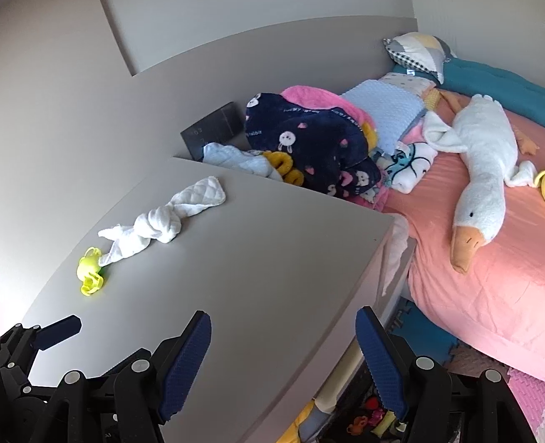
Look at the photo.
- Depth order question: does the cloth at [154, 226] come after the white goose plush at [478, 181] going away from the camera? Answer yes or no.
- no
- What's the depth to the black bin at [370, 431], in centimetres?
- approximately 56.6 cm
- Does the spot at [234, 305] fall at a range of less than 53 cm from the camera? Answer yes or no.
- yes
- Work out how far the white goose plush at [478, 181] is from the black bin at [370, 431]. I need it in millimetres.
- approximately 821 mm
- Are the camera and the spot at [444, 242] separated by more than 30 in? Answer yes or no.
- no
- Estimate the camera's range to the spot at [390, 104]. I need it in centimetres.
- approximately 74.3 cm
